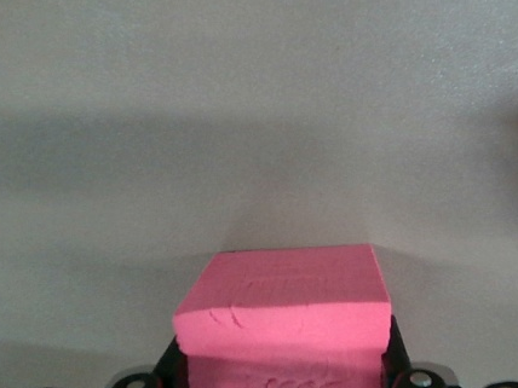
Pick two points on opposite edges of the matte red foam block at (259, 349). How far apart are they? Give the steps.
Real size ≈ 5.6 cm
Edge pixels: (182, 349), (384, 349)
Apparent size = 384 − 182 = 202 px
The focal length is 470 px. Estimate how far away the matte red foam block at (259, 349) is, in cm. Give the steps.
Distance from the camera = focal length × real size / apparent size = 470 × 5.6 / 202 = 13.0 cm
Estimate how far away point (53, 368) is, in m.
0.195
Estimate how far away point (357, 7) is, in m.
0.172
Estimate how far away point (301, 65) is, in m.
0.175
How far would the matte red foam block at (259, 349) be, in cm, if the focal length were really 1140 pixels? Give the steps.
Distance from the camera = focal length × real size / apparent size = 1140 × 5.6 / 202 = 31.6 cm
